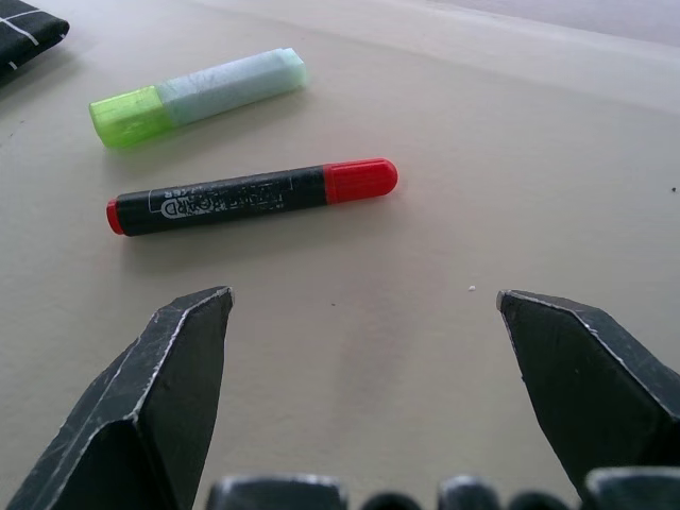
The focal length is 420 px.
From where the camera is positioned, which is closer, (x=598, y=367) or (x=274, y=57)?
(x=598, y=367)

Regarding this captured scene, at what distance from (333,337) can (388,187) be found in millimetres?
73

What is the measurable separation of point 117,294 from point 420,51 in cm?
21.7

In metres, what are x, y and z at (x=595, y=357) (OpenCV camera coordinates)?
(0.043, 0.017, 0.068)

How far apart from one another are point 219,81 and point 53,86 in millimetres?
109

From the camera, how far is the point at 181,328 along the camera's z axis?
72 mm

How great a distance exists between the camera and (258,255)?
0.175m

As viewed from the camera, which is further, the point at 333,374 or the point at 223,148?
the point at 223,148

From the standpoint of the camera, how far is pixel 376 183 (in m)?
0.185

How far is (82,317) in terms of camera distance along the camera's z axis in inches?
6.28

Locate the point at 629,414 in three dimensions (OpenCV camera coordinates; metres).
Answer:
(0.044, 0.024, 0.061)

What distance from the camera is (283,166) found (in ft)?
0.672

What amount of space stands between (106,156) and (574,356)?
22.1cm

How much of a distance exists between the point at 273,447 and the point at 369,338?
4.8 centimetres

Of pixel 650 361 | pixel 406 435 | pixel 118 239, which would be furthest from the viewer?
pixel 118 239

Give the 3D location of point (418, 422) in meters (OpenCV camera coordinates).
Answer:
(0.026, 0.053, 0.132)

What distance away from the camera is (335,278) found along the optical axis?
16.7 centimetres

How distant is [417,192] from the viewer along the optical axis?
19.1cm

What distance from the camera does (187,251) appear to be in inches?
7.00

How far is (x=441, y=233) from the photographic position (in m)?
0.178

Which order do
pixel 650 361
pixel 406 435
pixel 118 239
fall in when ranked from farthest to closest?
pixel 118 239 → pixel 406 435 → pixel 650 361

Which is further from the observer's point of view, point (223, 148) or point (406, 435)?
point (223, 148)

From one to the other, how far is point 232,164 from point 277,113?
0.140 ft
